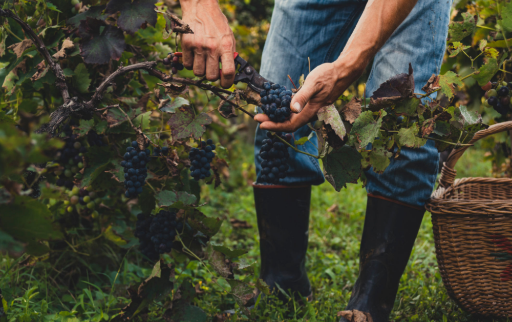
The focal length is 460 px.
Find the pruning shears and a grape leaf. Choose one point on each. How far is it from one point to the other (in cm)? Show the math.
Pruning shears: pixel (244, 73), depth ≈ 92.7 cm
Grape leaf: pixel (101, 41), depth ≈ 99.7 cm
Difference across the image ≈ 32.3 cm
Depth difference = 99.7 - 92.7 = 7.0 cm
Distance = √(difference across the image² + depth difference²) = √(32.3² + 7.0²) = 33.0 cm
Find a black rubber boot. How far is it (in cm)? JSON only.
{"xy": [284, 237], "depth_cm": 117.8}
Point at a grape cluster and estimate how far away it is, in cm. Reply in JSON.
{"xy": [69, 159], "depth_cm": 107.6}
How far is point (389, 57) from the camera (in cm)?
102.9
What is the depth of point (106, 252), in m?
1.293
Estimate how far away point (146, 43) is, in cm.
121.9
